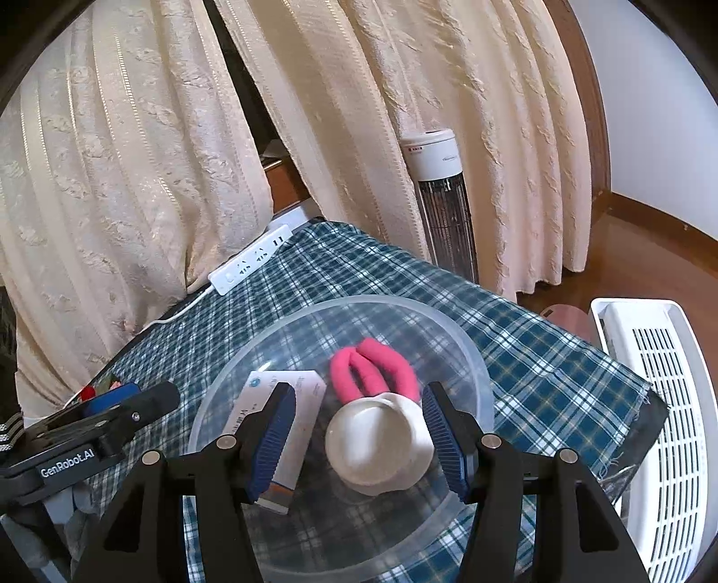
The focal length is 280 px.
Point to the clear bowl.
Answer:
(471, 354)

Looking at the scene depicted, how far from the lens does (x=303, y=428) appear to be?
0.532 ft

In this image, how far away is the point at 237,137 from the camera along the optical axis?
1.225ft

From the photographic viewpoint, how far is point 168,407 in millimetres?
133

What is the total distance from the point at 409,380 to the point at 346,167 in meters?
0.501

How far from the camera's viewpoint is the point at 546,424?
5.11 inches

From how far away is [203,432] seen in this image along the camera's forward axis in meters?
0.192

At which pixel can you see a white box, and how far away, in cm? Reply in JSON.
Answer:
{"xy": [305, 420], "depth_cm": 16.6}

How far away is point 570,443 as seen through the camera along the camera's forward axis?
0.371 feet

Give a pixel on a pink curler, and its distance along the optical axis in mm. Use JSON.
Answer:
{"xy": [373, 368], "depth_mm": 198}

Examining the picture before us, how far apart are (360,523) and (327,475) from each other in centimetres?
4.2

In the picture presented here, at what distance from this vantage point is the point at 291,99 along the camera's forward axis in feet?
1.423

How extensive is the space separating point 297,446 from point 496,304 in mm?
192

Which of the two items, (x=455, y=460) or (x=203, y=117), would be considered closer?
(x=455, y=460)

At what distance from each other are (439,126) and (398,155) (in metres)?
0.319

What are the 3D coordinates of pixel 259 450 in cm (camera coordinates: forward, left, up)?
(7.5, 3.1, -4.2)

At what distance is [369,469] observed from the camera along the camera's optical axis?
0.423 feet

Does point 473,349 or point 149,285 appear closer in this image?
point 473,349

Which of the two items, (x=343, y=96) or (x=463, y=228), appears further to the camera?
(x=463, y=228)

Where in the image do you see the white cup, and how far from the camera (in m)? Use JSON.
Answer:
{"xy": [382, 444], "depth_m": 0.135}

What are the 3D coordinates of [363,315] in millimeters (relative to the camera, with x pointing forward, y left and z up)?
(264, -3, 0)
